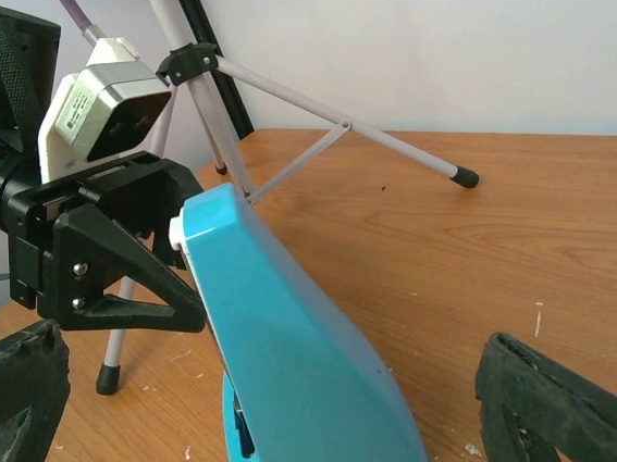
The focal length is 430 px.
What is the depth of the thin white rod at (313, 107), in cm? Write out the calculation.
True size ≈ 27.4 cm
Endpoints: (218, 63), (456, 173)
Apparent size = √((456 - 218)² + (173 - 63)²) = 262 px
Distance = focal length · true size / apparent size = 430 · 27.4 / 262 = 45.0 cm
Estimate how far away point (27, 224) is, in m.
0.20
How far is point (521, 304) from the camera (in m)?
0.32
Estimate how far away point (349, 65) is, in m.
0.65
